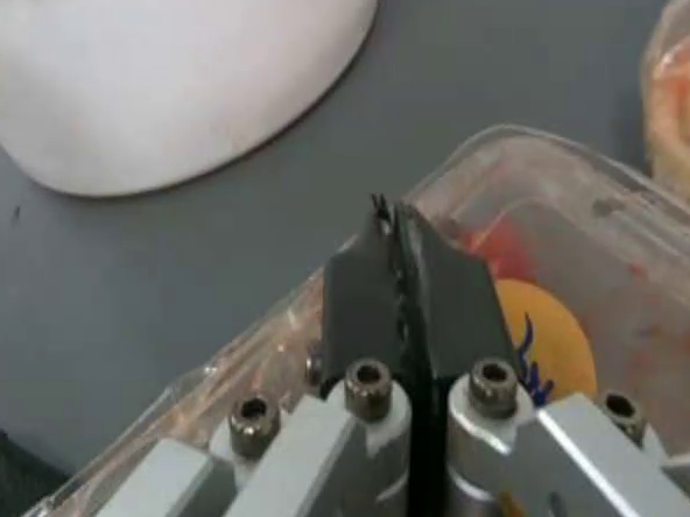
What depth does the camera see the point at (648,178) at? A rough figure will do. Spell it out.
eighteen centimetres
From the camera, how far is the point at (511,34)? A rough figure will do. Spell it out.
twenty-four centimetres
What's the distance between the point at (578,503) and the point at (632,353)? A rough figure will do. Spell it out.
nine centimetres
Estimate the distance that separates the point at (399,349) and the point at (511,34). A rough figure will do. Spell it out.
seventeen centimetres
Where along the depth axis is the point at (560,13), counting from the camera? A rough figure will do. Spell it out.
twenty-four centimetres
distance from camera to the point at (632,353)? A rough figure will do. Spell it out.
fifteen centimetres
From the camera, how far is the point at (188,361)? A rough figure will do. Spell it out.
nineteen centimetres
Which has more distance from the camera: the point at (578,503) or the point at (399,349)?
the point at (399,349)
